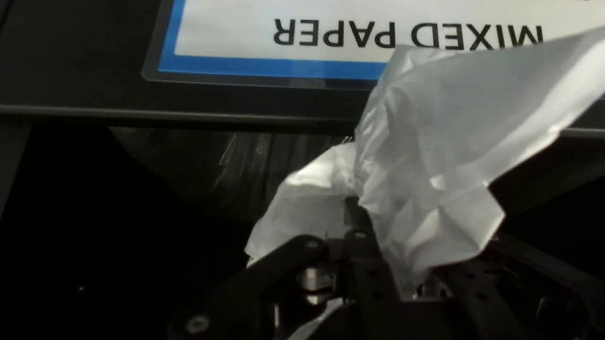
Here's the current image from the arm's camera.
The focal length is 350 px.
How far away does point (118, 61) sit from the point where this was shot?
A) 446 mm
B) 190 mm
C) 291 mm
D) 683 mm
B) 190 mm
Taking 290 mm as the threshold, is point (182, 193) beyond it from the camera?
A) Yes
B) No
A) Yes
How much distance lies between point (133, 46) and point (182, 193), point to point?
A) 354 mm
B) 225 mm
B) 225 mm
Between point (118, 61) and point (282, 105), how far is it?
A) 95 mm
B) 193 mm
A) 95 mm
